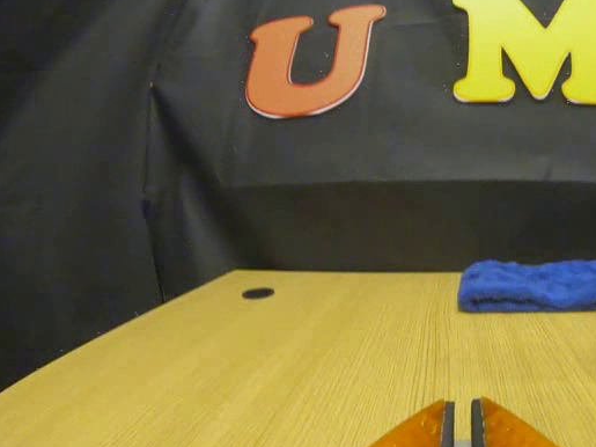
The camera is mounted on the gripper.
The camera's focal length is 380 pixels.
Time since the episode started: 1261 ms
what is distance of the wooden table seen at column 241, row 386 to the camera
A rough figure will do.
304mm

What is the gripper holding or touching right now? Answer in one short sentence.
The gripper does not appear to be holding or touching anything.

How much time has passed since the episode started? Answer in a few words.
1261 ms

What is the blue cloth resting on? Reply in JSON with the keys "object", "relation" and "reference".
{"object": "blue cloth", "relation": "on", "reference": "table"}

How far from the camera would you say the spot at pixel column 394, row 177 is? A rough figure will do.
609mm

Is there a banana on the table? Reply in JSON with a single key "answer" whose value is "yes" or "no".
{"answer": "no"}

